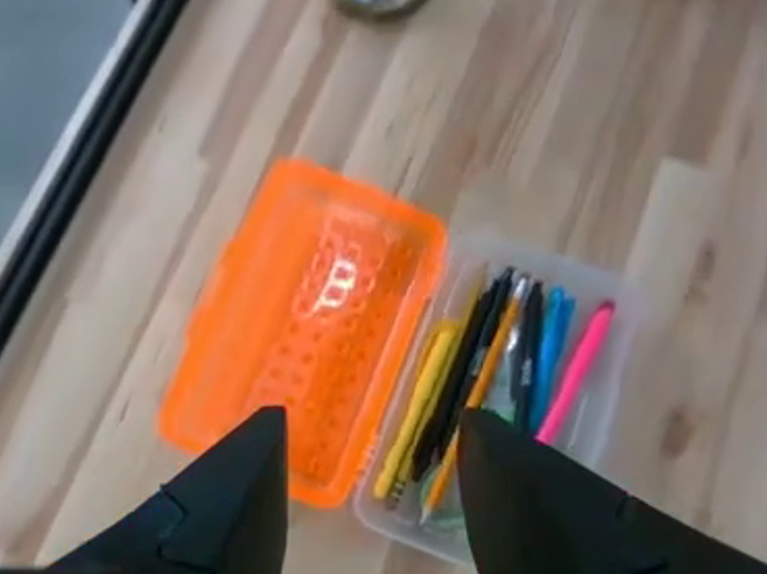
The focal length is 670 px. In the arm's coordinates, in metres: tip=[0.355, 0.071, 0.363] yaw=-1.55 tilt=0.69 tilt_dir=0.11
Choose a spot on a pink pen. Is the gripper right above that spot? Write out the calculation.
Pink pen: pixel (595, 332)
Spot straight below the gripper: (381, 533)
Gap right in the picture ≈ 0.151 m
Gap up in the picture ≈ 0.130 m
Picture right, in the arm's axes = (cos(yaw), sin(yaw)) = (cos(-1.55), sin(-1.55)) = (0.021, -1.000)
Picture up, in the arm's axes = (-sin(yaw), cos(yaw)) = (1.000, 0.021)
Move = gap right · picture right + gap up · picture up = 0.151 · (0.021, -1.000) + 0.130 · (1.000, 0.021) = (0.133, -0.148) m
New position = tip + move = (0.355, 0.071) + (0.133, -0.148) = (0.488, -0.077) m
Distance to move = √(0.133² + (-0.148)²) = 0.199 m
Lined up (within 0.02 m)? 0.199 ≥ 0.02, so no
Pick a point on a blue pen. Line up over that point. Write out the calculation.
Blue pen: pixel (558, 301)
Spot straight below the gripper: (381, 533)
Gap right in the picture ≈ 0.128 m
Gap up in the picture ≈ 0.154 m
Picture right, in the arm's axes = (cos(yaw), sin(yaw)) = (cos(-1.55), sin(-1.55)) = (0.021, -1.000)
Picture up, in the arm's axes = (-sin(yaw), cos(yaw)) = (1.000, 0.021)
Move = gap right · picture right + gap up · picture up = 0.128 · (0.021, -1.000) + 0.154 · (1.000, 0.021) = (0.157, -0.125) m
New position = tip + move = (0.355, 0.071) + (0.157, -0.125) = (0.512, -0.054) m
Distance to move = √(0.157² + (-0.125)²) = 0.201 m
Lined up before the move (within 0.02 m)? 0.201 ≥ 0.02, so no
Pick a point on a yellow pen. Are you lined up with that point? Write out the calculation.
Yellow pen: pixel (448, 332)
Spot straight below the gripper: (381, 533)
Gap right in the picture ≈ 0.051 m
Gap up in the picture ≈ 0.134 m
Picture right, in the arm's axes = (cos(yaw), sin(yaw)) = (cos(-1.55), sin(-1.55)) = (0.021, -1.000)
Picture up, in the arm's axes = (-sin(yaw), cos(yaw)) = (1.000, 0.021)
Move = gap right · picture right + gap up · picture up = 0.051 · (0.021, -1.000) + 0.134 · (1.000, 0.021) = (0.135, -0.048) m
New position = tip + move = (0.355, 0.071) + (0.135, -0.048) = (0.490, 0.023) m
Distance to move = √(0.135² + (-0.048)²) = 0.143 m
Lined up (within 0.02 m)? 0.143 ≥ 0.02, so no
